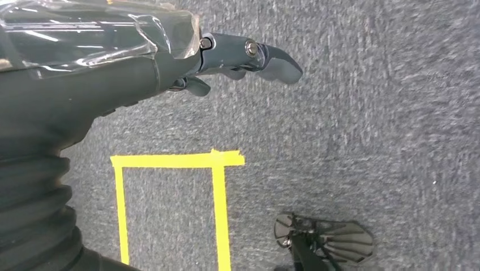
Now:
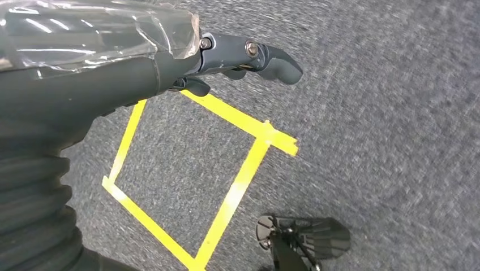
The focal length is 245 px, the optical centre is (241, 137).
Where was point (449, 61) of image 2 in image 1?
out of view
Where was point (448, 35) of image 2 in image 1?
out of view
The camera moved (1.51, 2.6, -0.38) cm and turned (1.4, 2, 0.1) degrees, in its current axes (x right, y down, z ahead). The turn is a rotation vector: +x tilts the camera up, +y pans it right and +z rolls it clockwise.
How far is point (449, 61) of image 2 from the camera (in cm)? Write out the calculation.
Match in image 1: out of view, so can't triangulate
Estimated depth ≈ 28.0 cm
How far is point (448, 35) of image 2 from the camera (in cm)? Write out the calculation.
Match in image 1: out of view, so can't triangulate
Estimated depth ≈ 28.1 cm
